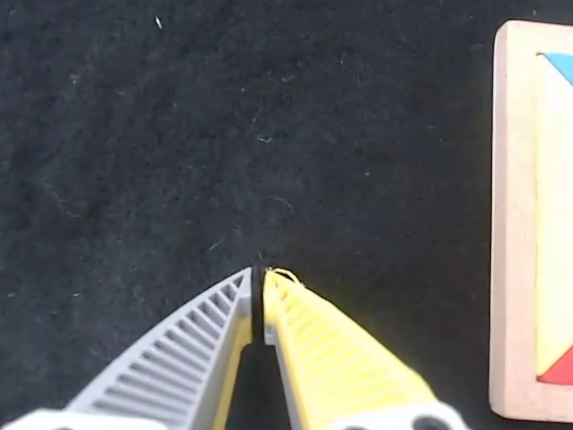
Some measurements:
Question: i need the depth for point 385,208
Roughly is fine.
Answer: 14 cm

Question: Between point 209,391 and point 45,278, which is nearer the lens?
Answer: point 209,391

Question: Find the distance between point 385,208 and point 342,293. Roughly is fine.
Answer: 3 cm

Question: Depth of point 342,293 from the viewer? Roughly is fine.
Answer: 14 cm

Question: the depth at point 488,22? Roughly is fine.
Answer: 15 cm

Question: Guess how far point 340,285 is from the lens. Roughly is fine.
Answer: 14 cm

Question: Give the depth of point 123,28 relative to the camera. Roughly is fine.
Answer: 15 cm

